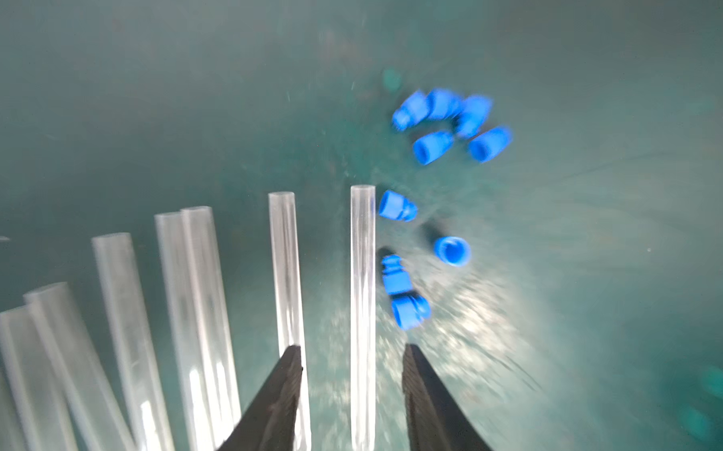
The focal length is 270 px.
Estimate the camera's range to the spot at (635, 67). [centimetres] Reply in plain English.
Looks like 18.4 centimeters.
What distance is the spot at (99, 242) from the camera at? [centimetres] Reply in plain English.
The camera is 16.2 centimeters from the spot at (99, 242).
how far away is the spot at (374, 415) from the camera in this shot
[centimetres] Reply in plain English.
Maybe 17.1 centimeters.
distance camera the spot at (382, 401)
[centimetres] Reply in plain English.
About 17.1 centimeters from the camera.
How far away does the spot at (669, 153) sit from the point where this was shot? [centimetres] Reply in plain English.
18.4 centimeters, roughly.
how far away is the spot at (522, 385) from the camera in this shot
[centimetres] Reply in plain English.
Looks like 17.7 centimeters.
